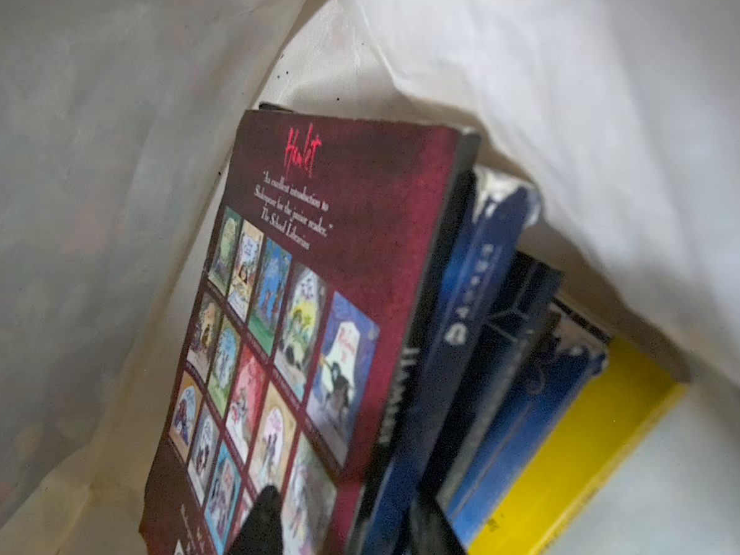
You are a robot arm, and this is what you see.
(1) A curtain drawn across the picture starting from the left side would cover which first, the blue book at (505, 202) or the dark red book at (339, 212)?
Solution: the dark red book
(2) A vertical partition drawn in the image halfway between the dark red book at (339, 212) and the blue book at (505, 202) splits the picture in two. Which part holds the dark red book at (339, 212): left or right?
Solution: left
